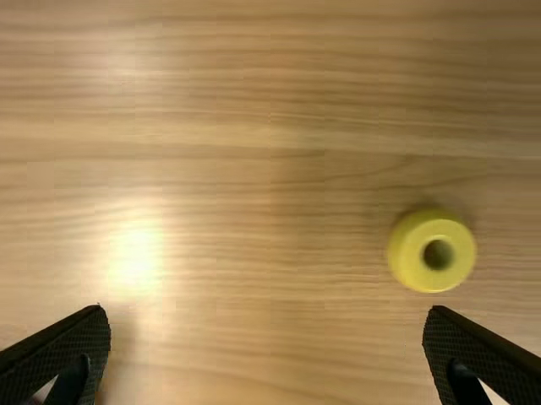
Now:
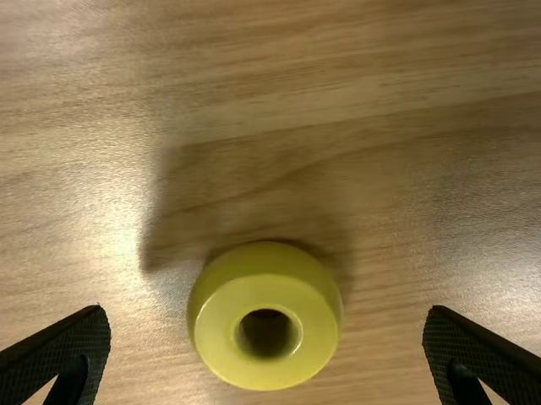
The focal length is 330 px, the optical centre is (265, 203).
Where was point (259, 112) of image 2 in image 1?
[447, 147]
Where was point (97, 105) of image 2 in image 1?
[375, 128]
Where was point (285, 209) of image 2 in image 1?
[446, 197]
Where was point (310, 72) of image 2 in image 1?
[474, 135]
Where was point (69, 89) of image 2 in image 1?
[365, 118]
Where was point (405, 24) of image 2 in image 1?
[520, 122]
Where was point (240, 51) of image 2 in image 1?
[446, 119]
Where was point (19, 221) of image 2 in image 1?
[312, 175]
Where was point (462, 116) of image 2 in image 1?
out of view
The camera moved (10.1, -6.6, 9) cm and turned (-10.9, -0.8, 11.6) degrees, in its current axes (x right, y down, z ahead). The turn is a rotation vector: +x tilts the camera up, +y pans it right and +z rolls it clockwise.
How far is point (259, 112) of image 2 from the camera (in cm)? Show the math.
Same point in image 1: (447, 147)
Lens distortion: small
Without the rotation = (447, 147) rotated by (10.9, 0.8, -11.6) degrees = (442, 39)
Parallax in x = 442 - 259 = 183 px
Pixels from centre = 442 - 265 = 177 px
Depth = (focal length × move right - pixels from centre × move ahead) / parallax = (330 × 10.1 - 177 × 9) / 183 = (3333 - 1593) / 183 = 1740 / 183 = 9.5 cm
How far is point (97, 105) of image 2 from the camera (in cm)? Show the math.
Same point in image 1: (375, 128)
Lens distortion: small
Without the rotation = (375, 128) rotated by (10.9, 0.8, -11.6) degrees = (363, 35)
Parallax in x = 363 - 97 = 266 px
Pixels from centre = 363 - 265 = 98 px
Depth = (focal length × move right - pixels from centre × move ahead) / parallax = (330 × 10.1 - 98 × 9) / 266 = (3333 - 882) / 266 = 2451 / 266 = 9.2 cm
